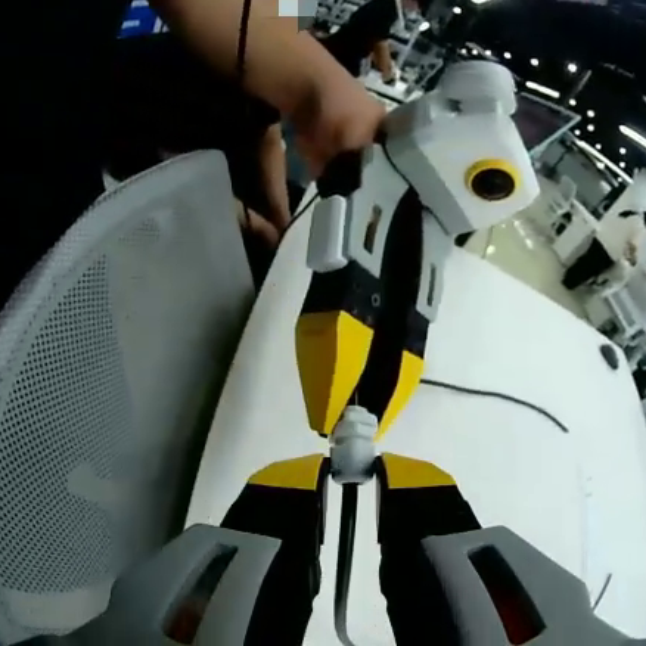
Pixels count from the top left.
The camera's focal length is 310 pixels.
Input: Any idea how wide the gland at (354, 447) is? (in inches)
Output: I'd put it at 0.7 in.
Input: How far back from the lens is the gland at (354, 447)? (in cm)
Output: Its depth is about 11.2 cm.
